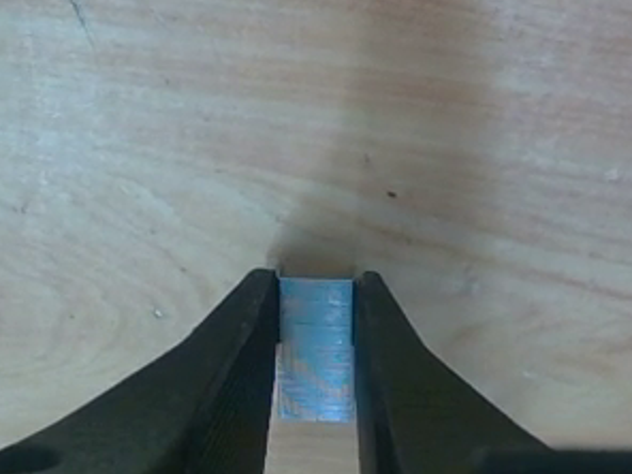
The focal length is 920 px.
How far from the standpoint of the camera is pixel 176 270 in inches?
6.06

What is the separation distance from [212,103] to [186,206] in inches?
0.70

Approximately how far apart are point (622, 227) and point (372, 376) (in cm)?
6.3

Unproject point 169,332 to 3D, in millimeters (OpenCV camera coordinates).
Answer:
(-25, 16, 159)

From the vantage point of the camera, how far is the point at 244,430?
4.05 inches

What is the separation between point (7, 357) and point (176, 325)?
31mm

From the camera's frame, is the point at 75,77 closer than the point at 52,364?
Yes

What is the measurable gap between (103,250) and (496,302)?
0.215ft

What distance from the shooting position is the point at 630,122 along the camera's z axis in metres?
0.14

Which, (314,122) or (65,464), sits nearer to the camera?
(65,464)

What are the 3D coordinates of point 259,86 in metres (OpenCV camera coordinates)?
(-0.009, -0.023, 0.141)

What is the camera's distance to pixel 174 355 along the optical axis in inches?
4.21

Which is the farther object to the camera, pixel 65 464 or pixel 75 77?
pixel 75 77

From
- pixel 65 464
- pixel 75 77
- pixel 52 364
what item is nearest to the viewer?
pixel 65 464

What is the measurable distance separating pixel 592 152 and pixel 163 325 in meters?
0.08

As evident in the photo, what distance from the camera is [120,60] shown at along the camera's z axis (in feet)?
0.46

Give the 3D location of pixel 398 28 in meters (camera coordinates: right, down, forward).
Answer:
(0.012, -0.031, 0.136)

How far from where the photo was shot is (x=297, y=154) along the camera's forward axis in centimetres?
14.5

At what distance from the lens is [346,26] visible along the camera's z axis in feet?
0.45

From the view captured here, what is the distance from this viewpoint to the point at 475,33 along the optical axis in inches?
5.32

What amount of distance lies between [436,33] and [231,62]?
0.03m

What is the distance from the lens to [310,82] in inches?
5.51

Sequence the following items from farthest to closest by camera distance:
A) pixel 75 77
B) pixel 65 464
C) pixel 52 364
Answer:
pixel 52 364
pixel 75 77
pixel 65 464
